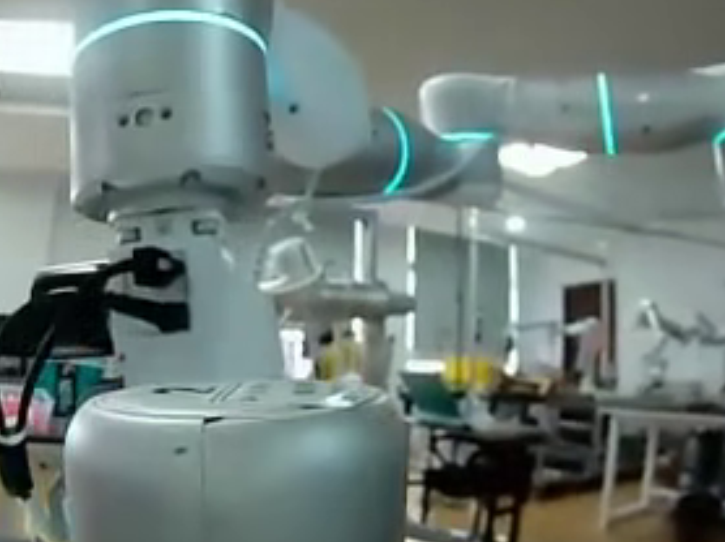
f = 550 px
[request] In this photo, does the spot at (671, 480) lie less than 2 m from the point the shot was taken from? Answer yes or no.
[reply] no
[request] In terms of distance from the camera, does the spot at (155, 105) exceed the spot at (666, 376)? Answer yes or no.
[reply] no
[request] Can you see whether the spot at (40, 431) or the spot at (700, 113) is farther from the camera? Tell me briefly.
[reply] Looks like the spot at (40, 431).
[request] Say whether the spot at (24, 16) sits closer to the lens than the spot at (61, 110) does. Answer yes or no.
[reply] yes
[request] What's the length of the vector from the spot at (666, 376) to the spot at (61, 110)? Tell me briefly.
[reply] Close to 4.42 m.
